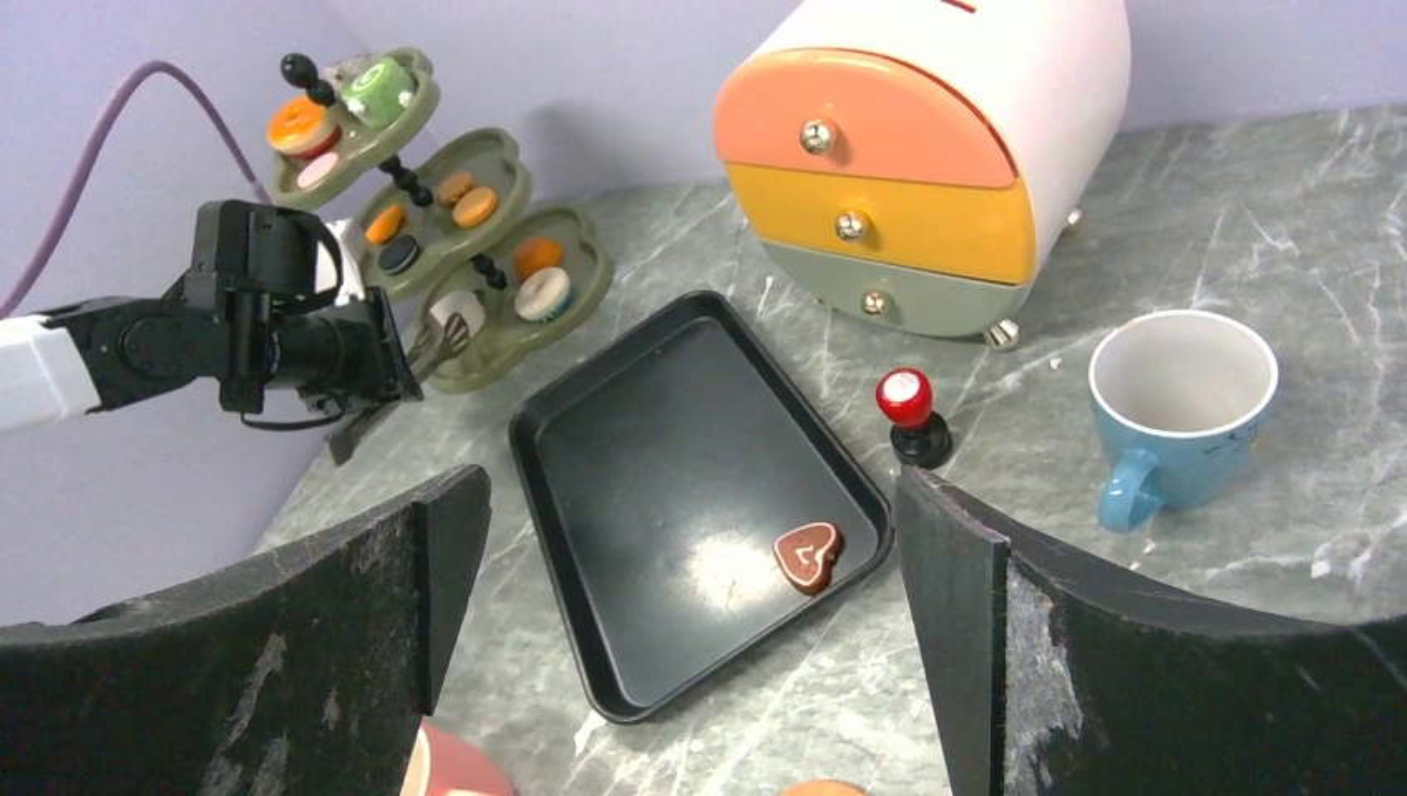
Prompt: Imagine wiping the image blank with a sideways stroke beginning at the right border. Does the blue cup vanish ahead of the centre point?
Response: yes

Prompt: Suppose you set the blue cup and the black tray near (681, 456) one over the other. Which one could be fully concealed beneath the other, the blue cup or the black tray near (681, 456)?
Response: the blue cup

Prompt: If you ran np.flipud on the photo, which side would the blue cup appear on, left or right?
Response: right

